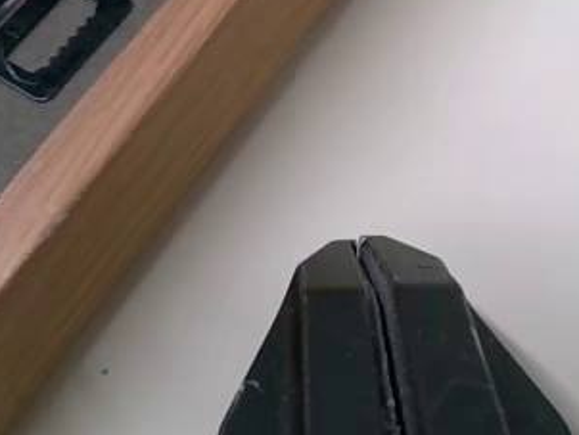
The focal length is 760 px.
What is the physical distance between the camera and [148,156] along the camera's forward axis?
0.312ft

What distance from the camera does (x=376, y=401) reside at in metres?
0.06

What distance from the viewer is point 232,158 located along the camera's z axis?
0.12m

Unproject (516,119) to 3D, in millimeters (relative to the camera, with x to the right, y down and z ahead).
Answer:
(34, -15, 112)

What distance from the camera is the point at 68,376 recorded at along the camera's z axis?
0.10 meters

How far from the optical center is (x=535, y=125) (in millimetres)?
111

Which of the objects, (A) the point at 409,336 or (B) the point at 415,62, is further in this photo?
(B) the point at 415,62

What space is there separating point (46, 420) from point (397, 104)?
6.7 centimetres

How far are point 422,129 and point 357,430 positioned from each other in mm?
62

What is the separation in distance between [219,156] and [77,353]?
0.04 metres

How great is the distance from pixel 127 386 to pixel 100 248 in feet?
0.07

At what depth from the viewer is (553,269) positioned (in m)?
0.10

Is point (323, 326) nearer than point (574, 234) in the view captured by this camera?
Yes

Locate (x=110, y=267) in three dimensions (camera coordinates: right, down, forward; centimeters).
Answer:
(-2.3, 0.6, 9.9)

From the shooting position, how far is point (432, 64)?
0.387 ft

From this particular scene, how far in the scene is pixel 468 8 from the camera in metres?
0.12

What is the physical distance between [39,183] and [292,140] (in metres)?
0.04

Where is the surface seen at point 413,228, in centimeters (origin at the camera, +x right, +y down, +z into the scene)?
(1.7, 0.2, 10.7)

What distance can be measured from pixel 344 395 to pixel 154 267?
1.99 inches

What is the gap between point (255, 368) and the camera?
0.07m

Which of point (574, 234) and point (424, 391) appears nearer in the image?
point (424, 391)
